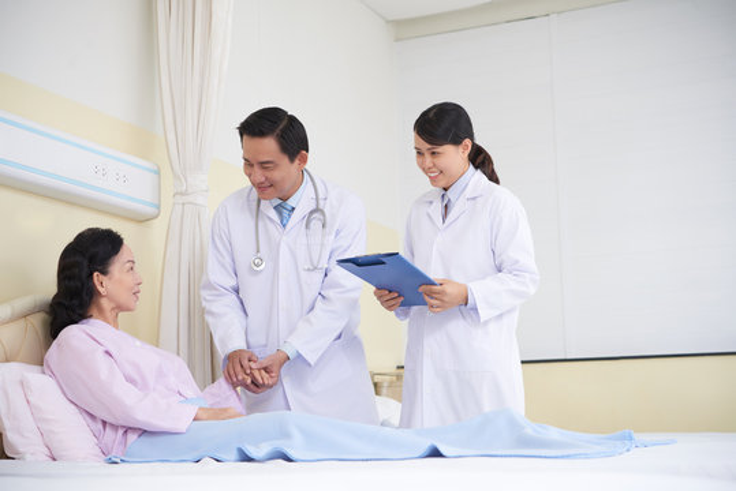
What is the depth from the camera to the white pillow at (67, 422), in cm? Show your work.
Opposite edges: (32, 373), (81, 461)
True size across the line of sight ≈ 24.8 cm
Size in pixels = √((81 - 32)² + (461 - 373)²) = 101 px
Focal length ≈ 830 px
Depth = focal length · true size / size in pixels = 830 · 24.8 / 101 = 203.8 cm
